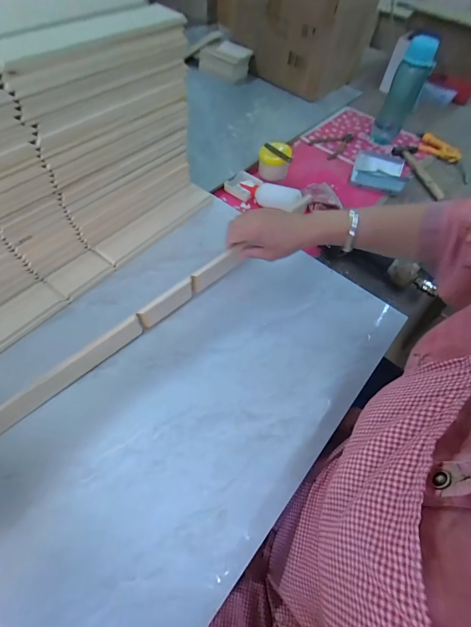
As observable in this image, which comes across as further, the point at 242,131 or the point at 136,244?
the point at 242,131

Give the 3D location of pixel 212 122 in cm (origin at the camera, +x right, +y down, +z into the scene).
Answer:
(-6.5, -53.3, 83.6)

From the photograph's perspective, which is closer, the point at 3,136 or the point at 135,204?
the point at 3,136

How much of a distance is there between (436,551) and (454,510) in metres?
0.026

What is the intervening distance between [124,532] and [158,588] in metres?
0.070

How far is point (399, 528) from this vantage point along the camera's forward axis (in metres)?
0.182

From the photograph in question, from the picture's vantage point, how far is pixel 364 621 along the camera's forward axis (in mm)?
176

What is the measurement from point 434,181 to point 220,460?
0.860 metres

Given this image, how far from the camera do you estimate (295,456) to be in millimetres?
418

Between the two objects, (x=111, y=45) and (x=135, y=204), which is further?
(x=135, y=204)

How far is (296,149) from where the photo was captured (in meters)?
0.845

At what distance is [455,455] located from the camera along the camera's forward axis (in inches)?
8.17

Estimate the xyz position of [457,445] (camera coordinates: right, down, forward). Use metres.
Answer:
(0.158, 0.094, 0.214)

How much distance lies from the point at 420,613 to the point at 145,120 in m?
0.647

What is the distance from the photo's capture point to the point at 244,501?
1.280 ft

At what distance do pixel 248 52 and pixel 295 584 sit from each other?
1390mm

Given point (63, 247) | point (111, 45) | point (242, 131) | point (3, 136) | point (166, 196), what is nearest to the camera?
point (3, 136)

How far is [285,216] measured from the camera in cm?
44.9

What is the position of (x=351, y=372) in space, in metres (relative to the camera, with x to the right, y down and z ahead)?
(0.191, 0.097, 0.494)

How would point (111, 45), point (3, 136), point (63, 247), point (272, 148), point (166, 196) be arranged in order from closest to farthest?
point (3, 136)
point (111, 45)
point (63, 247)
point (166, 196)
point (272, 148)

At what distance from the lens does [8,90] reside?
13.43 inches

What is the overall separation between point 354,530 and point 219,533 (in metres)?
0.223

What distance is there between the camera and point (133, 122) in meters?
0.499
